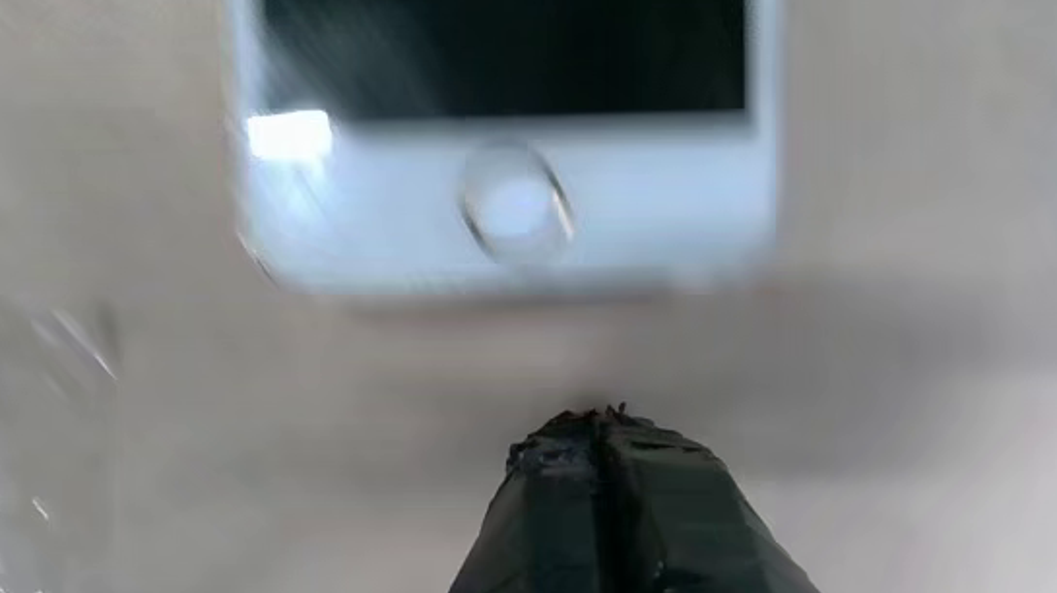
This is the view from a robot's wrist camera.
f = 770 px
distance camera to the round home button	8.5 cm.
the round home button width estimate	1.1 cm.
